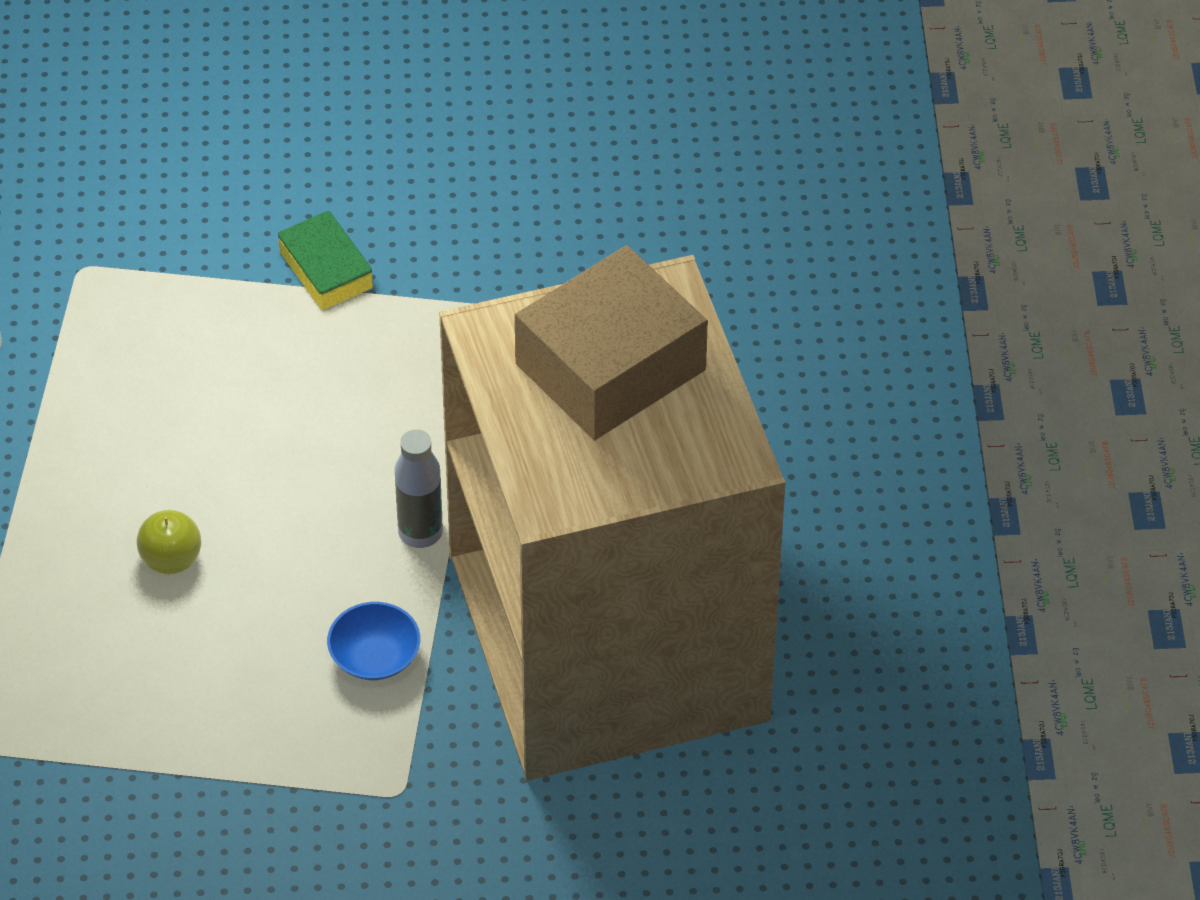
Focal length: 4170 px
Query: In this picture, how far from the camera is the sponge @ (325, 260)? Say it as you would aloud.
Result: Fourteen feet.
Query: In this picture, how far from the camera is the bowl @ (373, 640)? Say it as you would aloud.
Result: Thirteen feet.
Query: In this picture, how far from the camera is the bottle @ (418, 491)? Say it as you would aloud.
Result: Thirteen feet.
